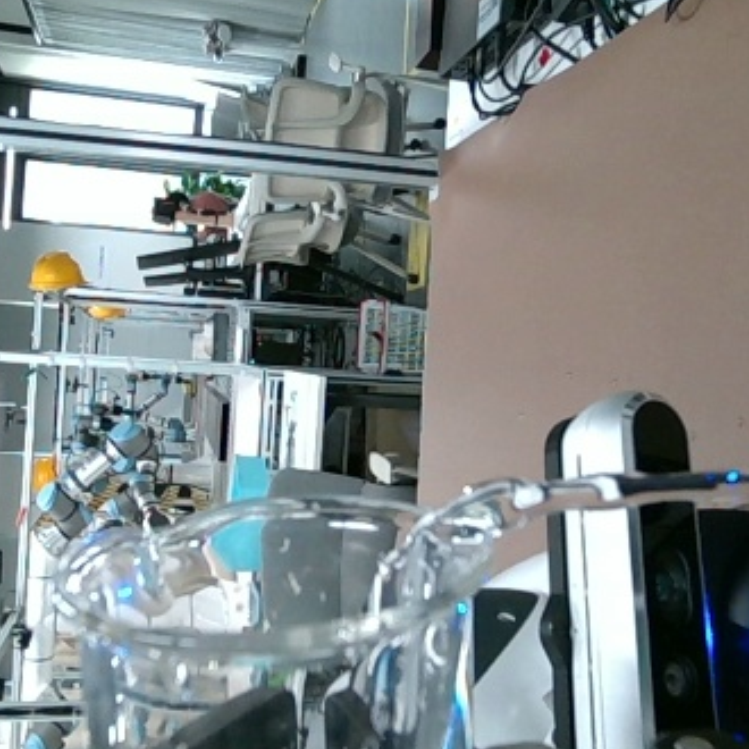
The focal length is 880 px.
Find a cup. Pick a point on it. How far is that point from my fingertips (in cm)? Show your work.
Where the fingertips would meet: pixel (317, 689), depth ≈ 16.4 cm
Cup: pixel (282, 734), depth ≈ 9.6 cm
Forward = object depth - fingertip depth = 9.6 - 16.4 = -6.8 cm
Right of the fingertips ≈ 0.1 cm
Down from the fingertips ≈ -2.0 cm
Straight-line distance = √(forward² + right² + down²) = √((-6.8)² + 0.1² + (-2.0)²) = 7.1 cm
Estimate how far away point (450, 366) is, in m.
1.272
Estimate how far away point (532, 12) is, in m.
0.990
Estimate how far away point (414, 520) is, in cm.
13.2
